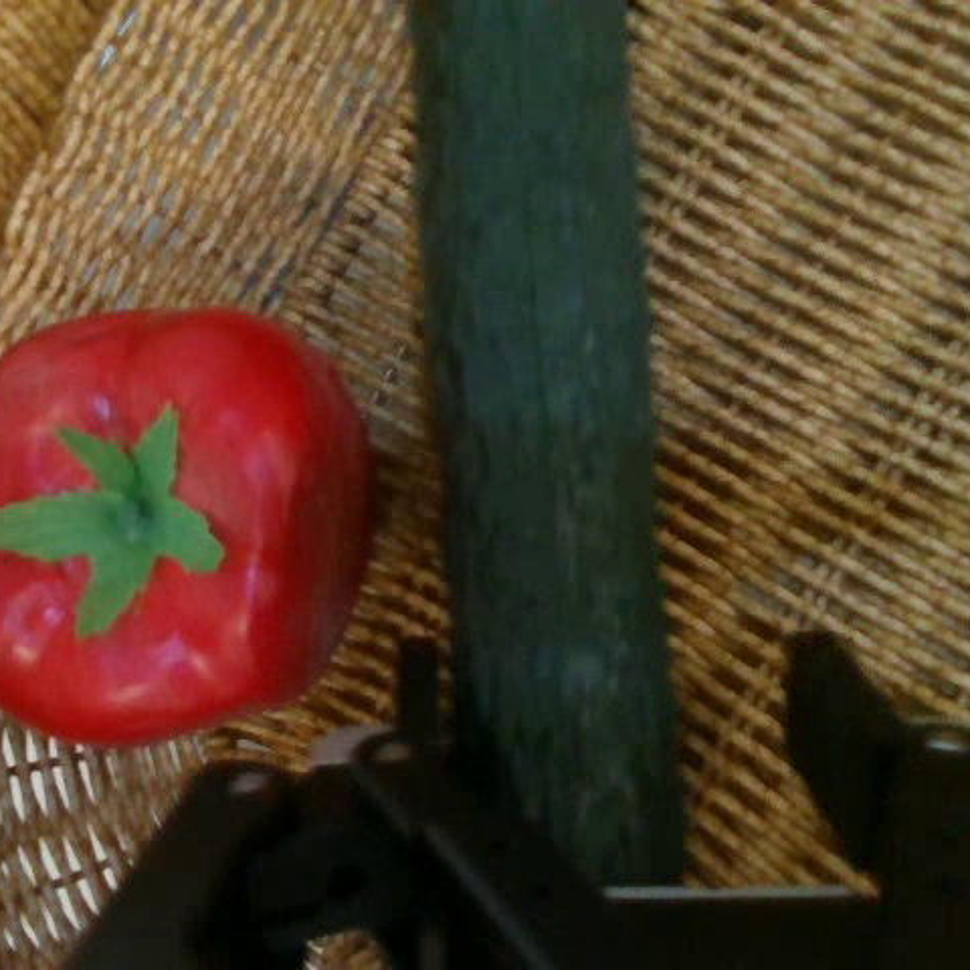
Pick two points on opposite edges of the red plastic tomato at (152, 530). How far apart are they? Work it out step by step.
Physical span ≈ 6.9 cm
Edges: (152, 312), (152, 738)
Span in the image = 738 − 312 = 426 px
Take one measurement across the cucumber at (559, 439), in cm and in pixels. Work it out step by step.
Physical span ≈ 3.3 cm
Edges: (440, 448), (654, 433)
Span in the image = √((654 − 440)² + (448 − 433)²) = 215 px
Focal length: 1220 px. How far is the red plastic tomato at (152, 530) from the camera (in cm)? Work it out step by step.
Distance = focal length × physical span / span in the image = 1220 × 6.9 / 426 = 19.8 cm
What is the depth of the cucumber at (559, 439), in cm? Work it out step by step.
Distance = focal length × physical span / span in the image = 1220 × 3.3 / 215 = 18.7 cm
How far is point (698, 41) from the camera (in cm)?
23.8
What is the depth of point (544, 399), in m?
0.182
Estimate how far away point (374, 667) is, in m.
0.240
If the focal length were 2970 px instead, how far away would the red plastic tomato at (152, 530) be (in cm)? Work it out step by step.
Distance = focal length × physical span / span in the image = 2970 × 6.9 / 426 = 48.1 cm
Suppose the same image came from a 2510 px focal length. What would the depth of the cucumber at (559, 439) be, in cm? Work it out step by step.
Distance = focal length × physical span / span in the image = 2510 × 3.3 / 215 = 38.5 cm
